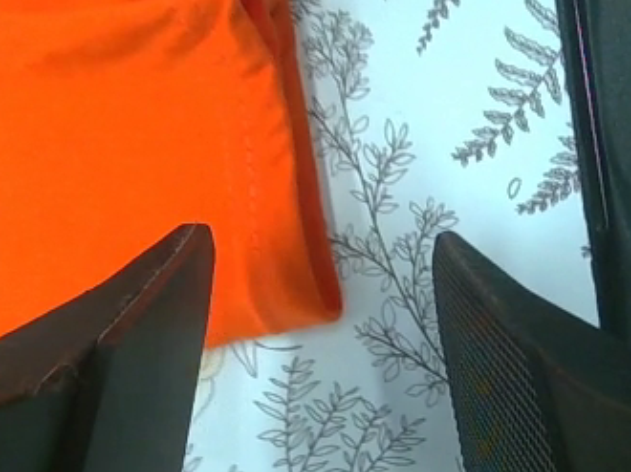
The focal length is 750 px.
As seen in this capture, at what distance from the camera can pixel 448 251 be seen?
12.8cm

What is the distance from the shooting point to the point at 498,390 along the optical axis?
3.70 inches

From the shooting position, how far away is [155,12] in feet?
0.607

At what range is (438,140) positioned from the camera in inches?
7.21

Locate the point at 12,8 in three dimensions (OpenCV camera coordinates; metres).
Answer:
(-0.082, -0.062, 0.198)

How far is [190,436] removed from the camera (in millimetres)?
203

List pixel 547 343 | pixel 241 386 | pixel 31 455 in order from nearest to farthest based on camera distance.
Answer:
pixel 31 455 < pixel 547 343 < pixel 241 386

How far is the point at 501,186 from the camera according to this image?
0.596ft

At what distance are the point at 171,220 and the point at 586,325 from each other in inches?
4.83

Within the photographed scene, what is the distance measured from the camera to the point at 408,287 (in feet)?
0.618

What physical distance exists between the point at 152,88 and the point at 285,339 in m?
0.073

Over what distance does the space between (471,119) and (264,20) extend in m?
0.056

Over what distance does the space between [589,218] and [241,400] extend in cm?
9.9

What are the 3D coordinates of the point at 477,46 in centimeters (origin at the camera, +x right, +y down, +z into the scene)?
(3.9, -4.6, 17.9)

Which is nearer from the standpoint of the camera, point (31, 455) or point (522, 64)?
point (31, 455)

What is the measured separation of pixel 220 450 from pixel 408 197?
8.2 cm

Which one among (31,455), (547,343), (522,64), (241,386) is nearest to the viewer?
(31,455)

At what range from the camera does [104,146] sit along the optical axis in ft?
0.643

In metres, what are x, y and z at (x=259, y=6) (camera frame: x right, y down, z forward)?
(-0.014, -0.055, 0.177)

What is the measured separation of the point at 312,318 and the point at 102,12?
0.095m

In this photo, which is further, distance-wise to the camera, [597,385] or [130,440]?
[130,440]

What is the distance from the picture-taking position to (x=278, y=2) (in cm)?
18.3

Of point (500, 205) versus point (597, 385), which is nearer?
point (597, 385)
